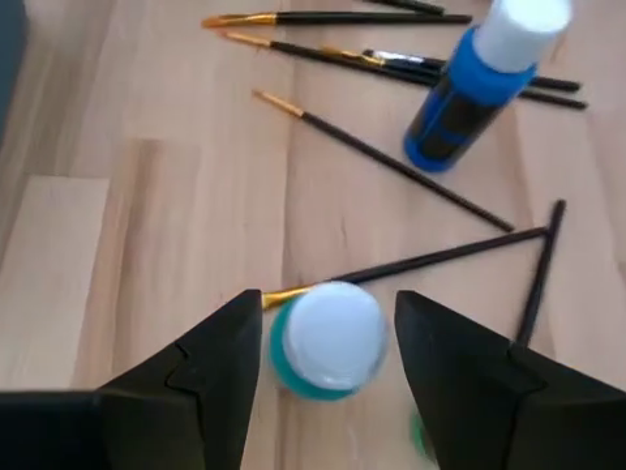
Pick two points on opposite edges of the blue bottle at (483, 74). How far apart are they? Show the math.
Physical size ≈ 3.0 cm
Edge pixels: (456, 49), (511, 100)
Size in pixels = √((511 − 456)² + (100 − 49)²) = 75 px
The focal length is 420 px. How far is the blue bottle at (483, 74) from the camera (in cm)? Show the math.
Distance = focal length × physical size ÷ size in pixels = 420 × 3.0 ÷ 75 = 16.8 cm
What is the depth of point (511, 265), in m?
0.22
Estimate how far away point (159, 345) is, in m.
0.19
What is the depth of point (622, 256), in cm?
22.8
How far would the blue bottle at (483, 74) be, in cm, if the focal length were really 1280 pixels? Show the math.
Distance = focal length × physical size ÷ size in pixels = 1280 × 3.0 ÷ 75 = 51.2 cm
